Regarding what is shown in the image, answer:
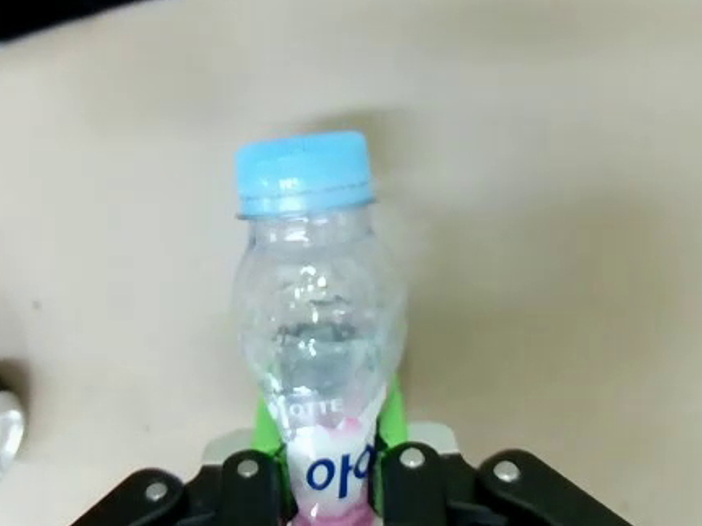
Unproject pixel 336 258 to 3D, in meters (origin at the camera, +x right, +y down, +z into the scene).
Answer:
(-0.003, -0.001, 0.115)

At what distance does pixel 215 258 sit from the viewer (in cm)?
18.5

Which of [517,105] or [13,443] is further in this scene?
[13,443]

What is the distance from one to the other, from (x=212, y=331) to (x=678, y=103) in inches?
6.35

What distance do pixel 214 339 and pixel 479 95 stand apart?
4.44 inches

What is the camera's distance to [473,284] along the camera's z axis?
0.173m

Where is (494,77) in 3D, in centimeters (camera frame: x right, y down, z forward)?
(4.1, -5.2, 16.0)

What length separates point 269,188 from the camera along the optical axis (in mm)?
114

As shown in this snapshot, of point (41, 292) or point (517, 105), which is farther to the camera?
point (41, 292)

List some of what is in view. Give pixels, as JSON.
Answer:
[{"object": "small clear bottle", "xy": [316, 303]}]

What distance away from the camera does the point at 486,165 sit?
0.542 ft

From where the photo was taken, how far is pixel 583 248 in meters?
0.165

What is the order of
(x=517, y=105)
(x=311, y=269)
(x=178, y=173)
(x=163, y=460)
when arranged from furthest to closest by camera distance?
(x=163, y=460), (x=178, y=173), (x=517, y=105), (x=311, y=269)

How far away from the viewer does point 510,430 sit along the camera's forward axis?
18.1cm

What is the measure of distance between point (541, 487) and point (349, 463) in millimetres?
39

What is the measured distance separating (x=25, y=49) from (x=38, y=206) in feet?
0.188

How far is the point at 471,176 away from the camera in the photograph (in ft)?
0.547

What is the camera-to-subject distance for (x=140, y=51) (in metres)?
0.174
